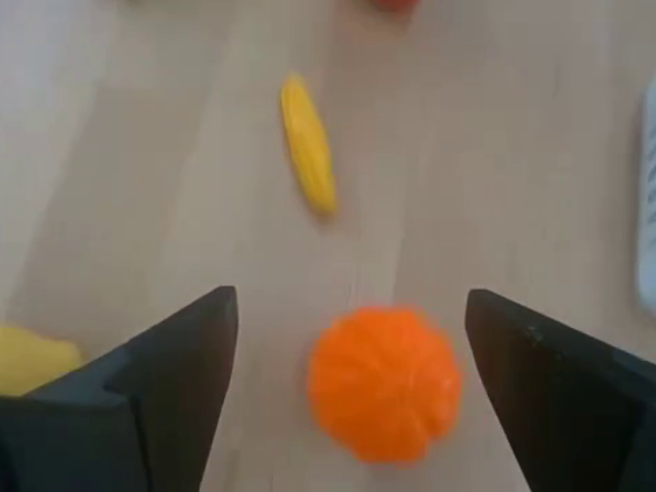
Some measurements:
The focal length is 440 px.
Give me the range from the camera to the orange at (387, 383). As far as I can tell, the orange at (387, 383) is 139 mm from the camera.
Compute the depth of point (331, 289) in camera coordinates. The distance from the camera to point (331, 289) comes out to 181 mm.
How far is point (283, 175) to the orange at (387, 383)? The segment joining point (283, 175) and the orange at (387, 383) has a length of 96 mm.
Depth of point (58, 32) from the viewer? Seen from the camera, point (58, 32) lies at a depth of 189 mm.
Guess how far point (302, 111) is from the lens. The distance from the camera to point (302, 111) is 187 mm.
What is the distance between point (558, 32) and point (58, 32), measured point to point? Measured in 3D, the distance from point (558, 32) to point (58, 32) is 244 mm.
What's the camera depth reading for point (558, 32)? The range from the camera to point (558, 32) is 234 mm.
What is the true 3D distance from point (394, 209) to point (302, 111)? The 3D distance between point (394, 209) and point (302, 111) comes to 57 mm.
